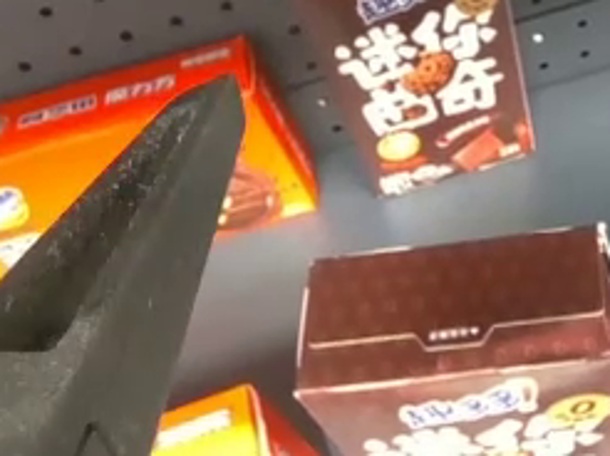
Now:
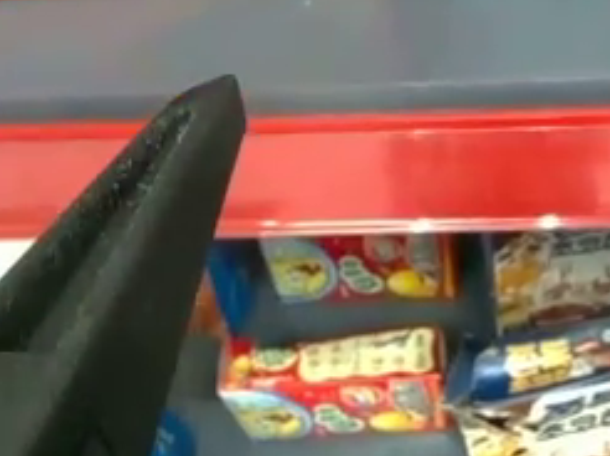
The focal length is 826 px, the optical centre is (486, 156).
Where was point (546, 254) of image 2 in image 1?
out of view
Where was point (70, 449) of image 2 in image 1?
on the gripper
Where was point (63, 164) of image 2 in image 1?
out of view
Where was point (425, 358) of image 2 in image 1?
out of view
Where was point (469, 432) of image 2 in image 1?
out of view
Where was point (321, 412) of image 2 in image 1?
out of view
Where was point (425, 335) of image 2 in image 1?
out of view
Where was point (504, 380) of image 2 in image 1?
out of view
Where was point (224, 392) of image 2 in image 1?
out of view
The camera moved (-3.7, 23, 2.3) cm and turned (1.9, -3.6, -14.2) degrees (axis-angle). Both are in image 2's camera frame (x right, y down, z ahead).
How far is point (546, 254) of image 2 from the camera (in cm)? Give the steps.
Match in image 1: out of view, so can't triangulate
Depth by eye: about 57.3 cm
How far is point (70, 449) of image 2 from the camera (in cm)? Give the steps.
Match in image 1: it moves with the camera, so can't triangulate
Depth by eye: about 7.3 cm
